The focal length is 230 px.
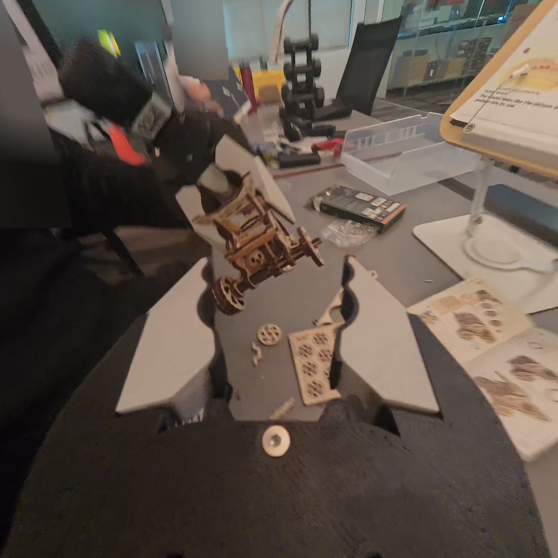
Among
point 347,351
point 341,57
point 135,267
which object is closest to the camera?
point 347,351

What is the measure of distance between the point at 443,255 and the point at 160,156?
1.449 feet

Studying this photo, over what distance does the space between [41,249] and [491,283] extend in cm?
58.2

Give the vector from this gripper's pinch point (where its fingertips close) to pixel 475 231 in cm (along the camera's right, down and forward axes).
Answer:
(36.1, -7.3, 28.0)

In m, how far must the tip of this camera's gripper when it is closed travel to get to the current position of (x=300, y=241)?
0.023

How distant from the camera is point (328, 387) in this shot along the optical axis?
0.268m

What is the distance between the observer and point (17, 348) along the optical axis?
0.193 metres

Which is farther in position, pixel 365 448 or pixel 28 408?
pixel 28 408

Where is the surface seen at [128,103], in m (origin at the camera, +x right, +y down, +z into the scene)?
(-0.118, -0.137, 0.183)

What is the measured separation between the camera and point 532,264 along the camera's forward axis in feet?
1.195

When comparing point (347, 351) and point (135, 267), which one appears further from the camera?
point (135, 267)

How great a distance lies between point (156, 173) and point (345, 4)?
569.5cm

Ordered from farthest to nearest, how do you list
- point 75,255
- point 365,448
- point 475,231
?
point 475,231 → point 75,255 → point 365,448

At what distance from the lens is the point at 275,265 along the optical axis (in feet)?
0.565

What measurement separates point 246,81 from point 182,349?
5.311ft

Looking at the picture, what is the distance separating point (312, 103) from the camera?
1.059m

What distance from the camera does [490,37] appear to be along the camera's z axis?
3.816 metres

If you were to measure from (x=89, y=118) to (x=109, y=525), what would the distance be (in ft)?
14.708

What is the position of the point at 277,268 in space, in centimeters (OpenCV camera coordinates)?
(-0.1, -0.8, 17.2)

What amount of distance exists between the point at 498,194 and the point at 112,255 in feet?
6.593

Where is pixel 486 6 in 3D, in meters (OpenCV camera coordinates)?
(3.204, -4.211, 3.622)

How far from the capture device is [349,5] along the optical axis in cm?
379.3

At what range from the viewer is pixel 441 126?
1.235 feet

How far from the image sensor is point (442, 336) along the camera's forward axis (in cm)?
29.4

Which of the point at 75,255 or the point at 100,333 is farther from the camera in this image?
the point at 75,255

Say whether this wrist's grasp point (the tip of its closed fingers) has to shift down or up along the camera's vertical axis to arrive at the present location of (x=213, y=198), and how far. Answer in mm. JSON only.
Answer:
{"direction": "up", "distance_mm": 66}

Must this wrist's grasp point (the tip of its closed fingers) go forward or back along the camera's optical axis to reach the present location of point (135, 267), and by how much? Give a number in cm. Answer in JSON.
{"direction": "forward", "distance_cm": 64.8}
